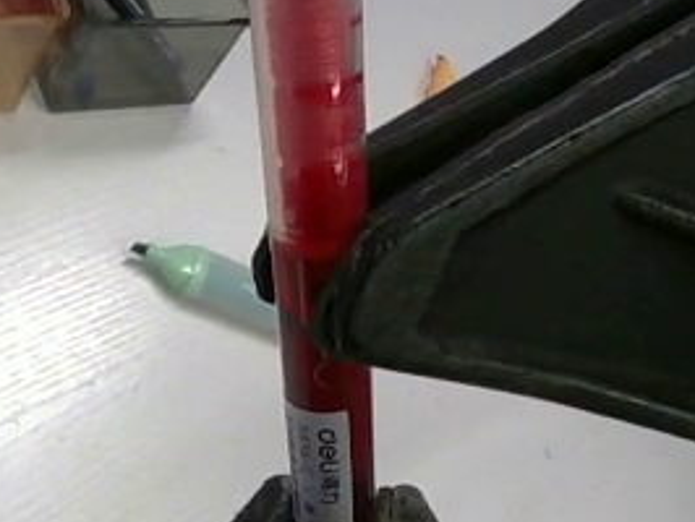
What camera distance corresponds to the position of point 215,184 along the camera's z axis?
1.556ft

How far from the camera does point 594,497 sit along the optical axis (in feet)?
1.642

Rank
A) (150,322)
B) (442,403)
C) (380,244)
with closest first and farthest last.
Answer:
1. (380,244)
2. (150,322)
3. (442,403)

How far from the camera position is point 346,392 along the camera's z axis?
0.106m

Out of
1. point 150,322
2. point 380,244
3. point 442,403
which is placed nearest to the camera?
point 380,244

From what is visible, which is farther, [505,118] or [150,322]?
[150,322]

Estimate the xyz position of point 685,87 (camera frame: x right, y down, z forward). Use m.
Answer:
(0.035, -0.018, 0.106)

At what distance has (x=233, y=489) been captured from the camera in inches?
15.88

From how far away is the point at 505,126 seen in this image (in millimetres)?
109

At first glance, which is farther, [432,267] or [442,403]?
[442,403]

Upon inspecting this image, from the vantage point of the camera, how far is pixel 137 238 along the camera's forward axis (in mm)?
439

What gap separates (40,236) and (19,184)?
2.4cm

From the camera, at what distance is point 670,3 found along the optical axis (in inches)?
4.84

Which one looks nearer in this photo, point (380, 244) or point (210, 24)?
point (380, 244)

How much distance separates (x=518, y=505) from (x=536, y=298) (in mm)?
386

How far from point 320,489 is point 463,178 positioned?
3.8 centimetres

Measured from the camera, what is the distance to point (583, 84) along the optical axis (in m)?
0.111

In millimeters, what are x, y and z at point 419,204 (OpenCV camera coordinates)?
(7, -5, 100)

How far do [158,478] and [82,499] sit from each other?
3.1 cm

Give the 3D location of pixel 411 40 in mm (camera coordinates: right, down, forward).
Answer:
(37, -123, 597)

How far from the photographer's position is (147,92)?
465 millimetres

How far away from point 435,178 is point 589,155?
1.6 centimetres
